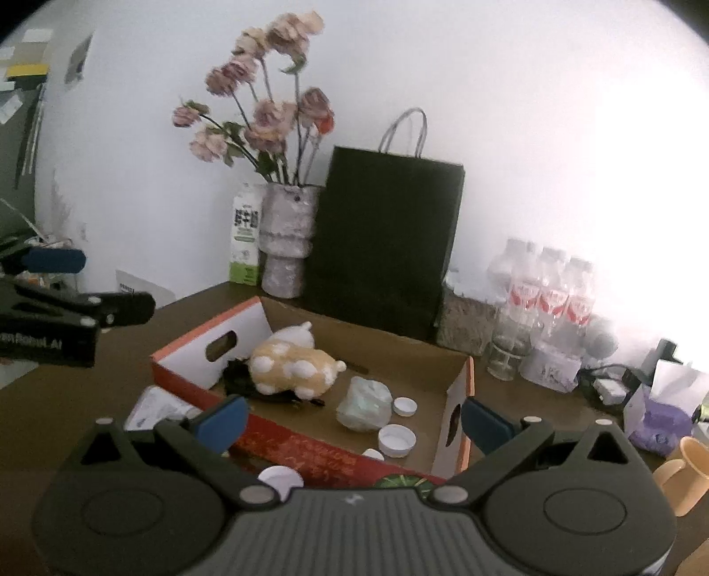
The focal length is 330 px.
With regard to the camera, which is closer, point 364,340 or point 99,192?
point 364,340

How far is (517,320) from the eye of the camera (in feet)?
1.836

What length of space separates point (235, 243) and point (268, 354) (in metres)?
0.450

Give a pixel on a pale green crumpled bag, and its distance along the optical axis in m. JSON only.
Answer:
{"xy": [366, 403], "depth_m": 0.342}

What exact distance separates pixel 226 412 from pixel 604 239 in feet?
2.321

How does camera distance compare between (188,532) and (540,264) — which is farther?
(540,264)

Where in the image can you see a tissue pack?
[660, 412]

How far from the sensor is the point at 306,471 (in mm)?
278

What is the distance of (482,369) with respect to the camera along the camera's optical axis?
1.800 ft

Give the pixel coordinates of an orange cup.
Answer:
(683, 470)

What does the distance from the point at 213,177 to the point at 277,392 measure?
2.332 ft

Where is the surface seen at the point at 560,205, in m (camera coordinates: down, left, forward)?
(-0.225, -0.405, 0.529)

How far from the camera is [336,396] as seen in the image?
0.422 metres

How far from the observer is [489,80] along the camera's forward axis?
0.490 m

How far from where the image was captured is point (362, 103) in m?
0.601

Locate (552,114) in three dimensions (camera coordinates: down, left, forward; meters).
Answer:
(-0.404, -0.389, 0.468)

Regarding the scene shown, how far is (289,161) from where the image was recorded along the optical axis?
618 millimetres

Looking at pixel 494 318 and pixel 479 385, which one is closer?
pixel 479 385

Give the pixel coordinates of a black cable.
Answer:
(237, 376)

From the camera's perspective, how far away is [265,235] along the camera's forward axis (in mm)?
661

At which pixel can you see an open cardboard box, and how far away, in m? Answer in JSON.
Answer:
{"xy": [426, 361], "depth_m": 0.450}

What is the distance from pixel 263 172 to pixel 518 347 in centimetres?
59.6
